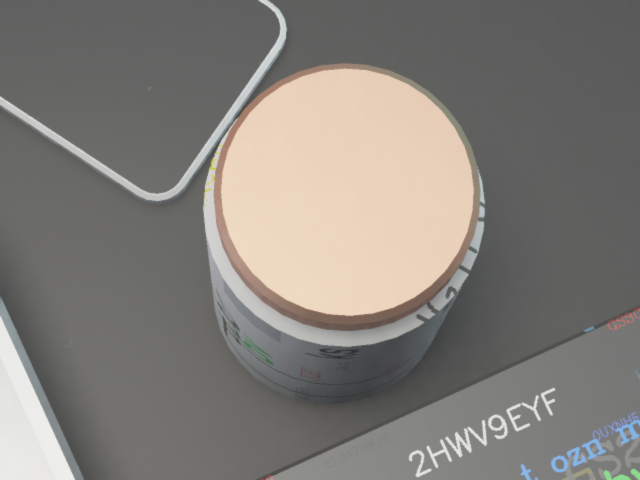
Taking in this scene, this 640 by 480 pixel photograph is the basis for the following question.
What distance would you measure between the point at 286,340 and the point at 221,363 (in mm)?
123

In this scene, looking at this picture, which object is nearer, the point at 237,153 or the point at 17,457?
the point at 237,153

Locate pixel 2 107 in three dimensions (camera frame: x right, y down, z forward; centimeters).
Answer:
(-10.3, -4.3, 70.3)

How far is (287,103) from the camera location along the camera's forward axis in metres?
0.55

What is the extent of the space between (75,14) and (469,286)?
156 mm

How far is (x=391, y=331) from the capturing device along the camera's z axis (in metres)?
0.56

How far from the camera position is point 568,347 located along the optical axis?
42.1cm

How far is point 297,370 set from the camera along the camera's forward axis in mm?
621

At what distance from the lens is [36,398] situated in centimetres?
62.3

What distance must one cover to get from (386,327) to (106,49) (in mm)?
188

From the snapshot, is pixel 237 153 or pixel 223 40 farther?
pixel 223 40

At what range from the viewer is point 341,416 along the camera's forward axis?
2.268 ft

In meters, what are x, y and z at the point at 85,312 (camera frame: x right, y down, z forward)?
(-0.075, 0.023, 0.695)

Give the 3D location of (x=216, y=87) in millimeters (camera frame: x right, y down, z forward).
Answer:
(-34, -50, 703)

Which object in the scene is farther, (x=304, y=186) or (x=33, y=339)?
(x=33, y=339)

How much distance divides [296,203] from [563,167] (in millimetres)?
183

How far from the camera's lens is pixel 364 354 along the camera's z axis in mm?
580

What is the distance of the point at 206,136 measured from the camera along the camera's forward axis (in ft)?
2.29

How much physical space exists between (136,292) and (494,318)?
4.57 inches

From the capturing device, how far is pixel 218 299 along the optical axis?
0.63 meters

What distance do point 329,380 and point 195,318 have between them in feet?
0.26
